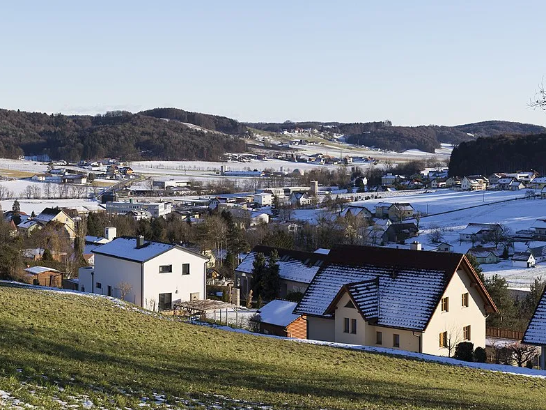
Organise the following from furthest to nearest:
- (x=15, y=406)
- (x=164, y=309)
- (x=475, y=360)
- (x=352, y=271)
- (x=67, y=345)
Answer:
(x=164, y=309)
(x=352, y=271)
(x=475, y=360)
(x=67, y=345)
(x=15, y=406)

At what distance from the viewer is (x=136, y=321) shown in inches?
1099

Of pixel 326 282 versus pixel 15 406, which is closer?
pixel 15 406

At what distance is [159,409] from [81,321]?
11754mm

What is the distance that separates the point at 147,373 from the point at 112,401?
3.50 meters

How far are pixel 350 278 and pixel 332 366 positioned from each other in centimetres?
1822

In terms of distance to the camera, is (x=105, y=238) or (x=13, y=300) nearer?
(x=13, y=300)

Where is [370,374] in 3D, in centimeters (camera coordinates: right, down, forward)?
(229, 405, 2253)

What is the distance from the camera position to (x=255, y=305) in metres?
57.9

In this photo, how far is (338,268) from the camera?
42924 millimetres

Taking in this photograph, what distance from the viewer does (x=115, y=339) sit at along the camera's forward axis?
70.3ft

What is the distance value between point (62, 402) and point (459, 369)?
16.8m

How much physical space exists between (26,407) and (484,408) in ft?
28.9

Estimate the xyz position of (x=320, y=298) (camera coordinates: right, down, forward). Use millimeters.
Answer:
(2062, 4188, 41924)

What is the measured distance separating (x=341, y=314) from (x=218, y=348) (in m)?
17.7

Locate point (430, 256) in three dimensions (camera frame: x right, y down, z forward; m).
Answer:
(6.60, 2.23, 40.89)

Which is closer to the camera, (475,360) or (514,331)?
(475,360)

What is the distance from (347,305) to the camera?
40.3 metres

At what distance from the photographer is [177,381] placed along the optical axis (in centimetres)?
1629

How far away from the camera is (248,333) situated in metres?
30.8

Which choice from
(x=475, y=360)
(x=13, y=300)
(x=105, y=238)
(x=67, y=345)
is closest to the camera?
(x=67, y=345)

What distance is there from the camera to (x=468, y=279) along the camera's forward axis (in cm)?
4128

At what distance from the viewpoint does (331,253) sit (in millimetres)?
44285
